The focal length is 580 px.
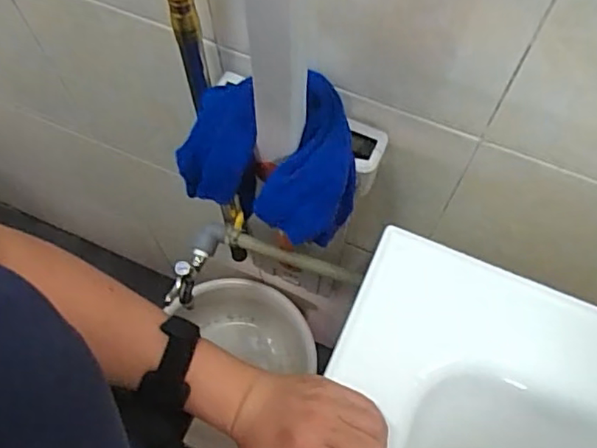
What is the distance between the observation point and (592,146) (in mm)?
438

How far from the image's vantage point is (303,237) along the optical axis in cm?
53.6

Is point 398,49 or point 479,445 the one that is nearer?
point 398,49

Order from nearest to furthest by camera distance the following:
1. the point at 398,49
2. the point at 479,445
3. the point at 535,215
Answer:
the point at 398,49
the point at 479,445
the point at 535,215

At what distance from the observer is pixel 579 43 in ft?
1.209

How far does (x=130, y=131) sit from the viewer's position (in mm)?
791

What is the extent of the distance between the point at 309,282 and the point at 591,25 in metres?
0.687

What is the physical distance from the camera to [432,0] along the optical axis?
1.257 ft

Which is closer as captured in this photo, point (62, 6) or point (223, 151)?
point (223, 151)

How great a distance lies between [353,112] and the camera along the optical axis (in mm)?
528

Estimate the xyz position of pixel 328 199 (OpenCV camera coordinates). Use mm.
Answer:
(26, -21, 497)

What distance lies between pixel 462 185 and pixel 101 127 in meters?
0.530

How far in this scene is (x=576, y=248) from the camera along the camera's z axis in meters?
0.578

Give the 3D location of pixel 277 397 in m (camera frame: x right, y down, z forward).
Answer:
(-0.015, 0.126, 0.421)

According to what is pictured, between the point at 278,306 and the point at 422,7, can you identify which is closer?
the point at 422,7

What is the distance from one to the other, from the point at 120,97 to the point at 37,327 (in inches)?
19.48

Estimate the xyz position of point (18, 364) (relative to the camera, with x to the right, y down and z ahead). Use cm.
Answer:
(-12.2, 6.1, 25.2)

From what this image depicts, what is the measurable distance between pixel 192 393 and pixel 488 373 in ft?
0.776

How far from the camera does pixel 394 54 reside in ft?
1.426

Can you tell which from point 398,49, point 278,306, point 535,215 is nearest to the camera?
point 398,49

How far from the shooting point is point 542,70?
39.7cm

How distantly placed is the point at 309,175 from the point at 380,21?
136 millimetres
